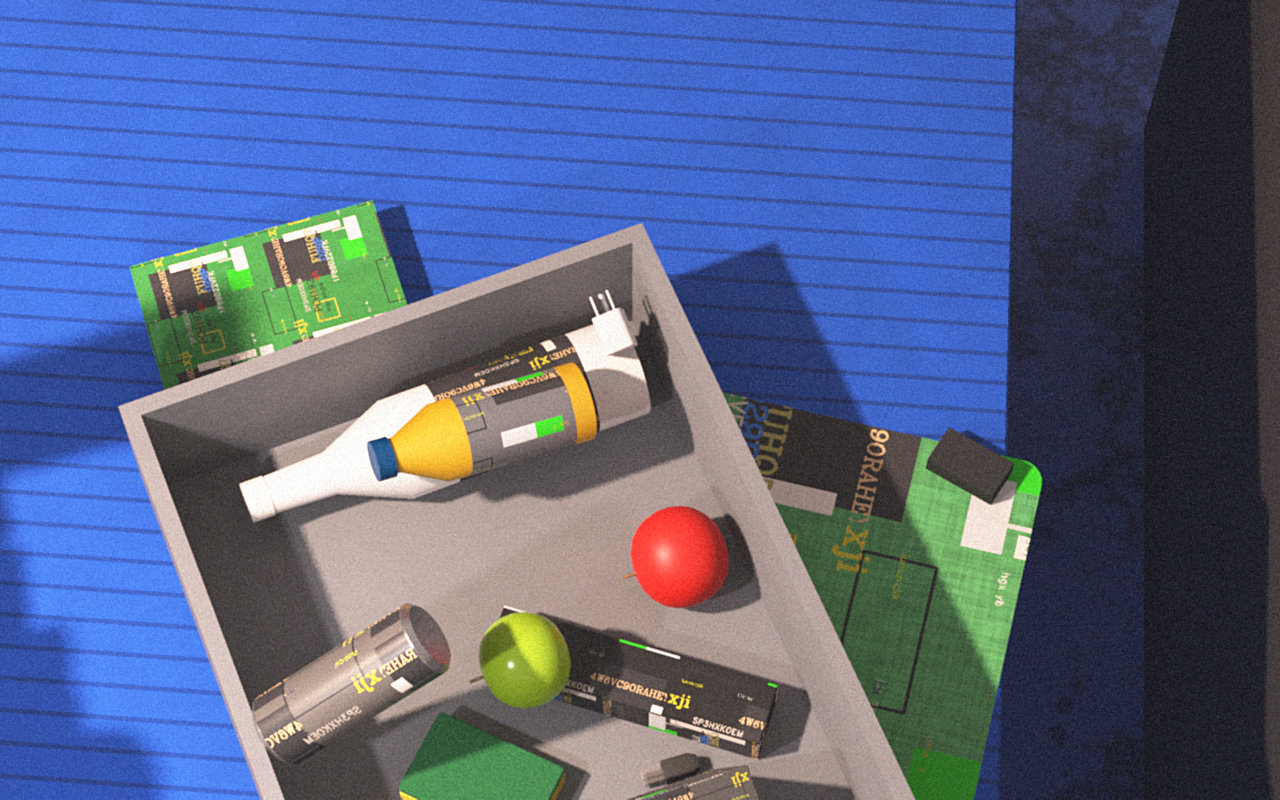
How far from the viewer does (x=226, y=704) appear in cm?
212.3

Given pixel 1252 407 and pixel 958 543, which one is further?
pixel 1252 407

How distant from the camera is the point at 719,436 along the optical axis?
2151 mm

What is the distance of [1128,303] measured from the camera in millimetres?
3363

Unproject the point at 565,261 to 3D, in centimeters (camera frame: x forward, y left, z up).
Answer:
(220.2, 5.4, 10.0)

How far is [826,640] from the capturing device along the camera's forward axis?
206.6 cm

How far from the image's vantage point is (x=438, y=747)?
2.13 m

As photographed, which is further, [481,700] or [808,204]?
[808,204]

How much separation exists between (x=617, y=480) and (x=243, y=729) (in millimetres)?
367

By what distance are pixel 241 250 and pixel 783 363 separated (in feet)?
1.38

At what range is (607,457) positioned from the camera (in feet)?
7.41

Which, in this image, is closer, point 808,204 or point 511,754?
point 511,754

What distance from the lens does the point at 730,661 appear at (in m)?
2.18

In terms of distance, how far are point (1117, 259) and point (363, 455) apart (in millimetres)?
1419

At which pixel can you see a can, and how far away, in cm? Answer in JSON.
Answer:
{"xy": [351, 684], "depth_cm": 200.4}

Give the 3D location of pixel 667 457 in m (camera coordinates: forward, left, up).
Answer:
(2.260, -0.020, -0.043)

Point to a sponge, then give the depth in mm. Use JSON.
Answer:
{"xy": [477, 767], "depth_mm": 2121}

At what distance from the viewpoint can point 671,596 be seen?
2158 millimetres

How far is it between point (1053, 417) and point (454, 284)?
44.81 inches
